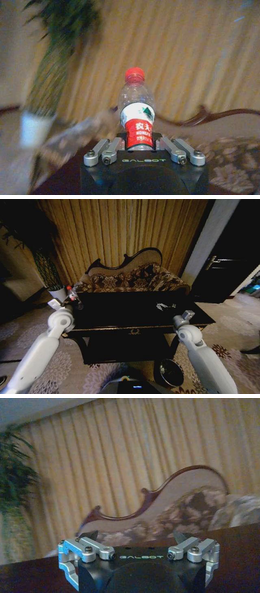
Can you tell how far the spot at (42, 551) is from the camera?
~2.55 m
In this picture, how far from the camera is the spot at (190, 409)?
~2.06 m
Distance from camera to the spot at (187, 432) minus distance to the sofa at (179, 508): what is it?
~0.70 m
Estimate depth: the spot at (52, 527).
~2.49 m
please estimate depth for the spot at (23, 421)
~2.25 m
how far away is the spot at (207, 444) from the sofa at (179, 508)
~1.19 m
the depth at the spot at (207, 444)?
~2.06 m
